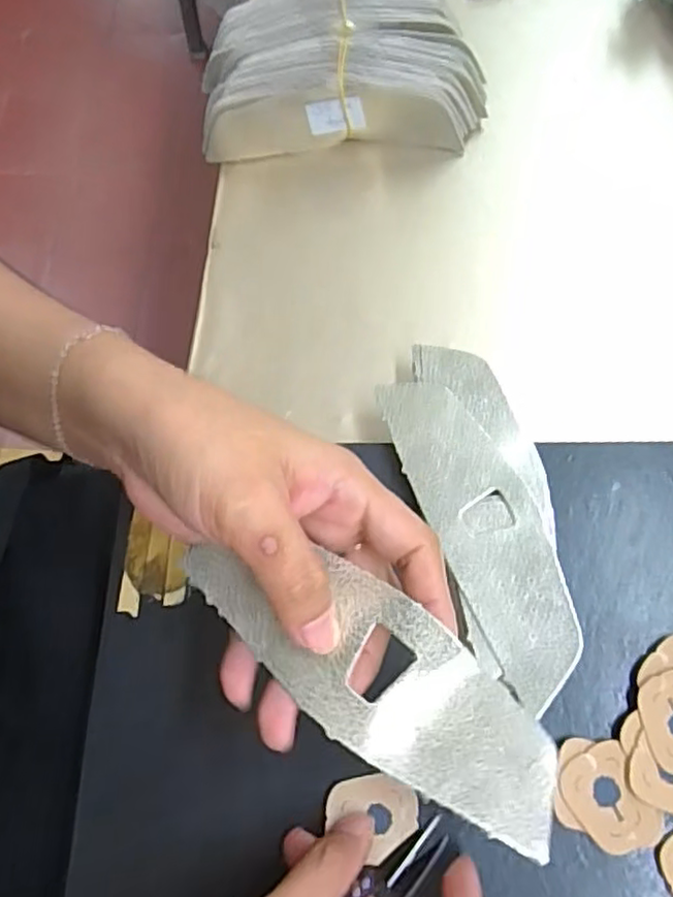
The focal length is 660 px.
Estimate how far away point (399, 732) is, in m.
0.213
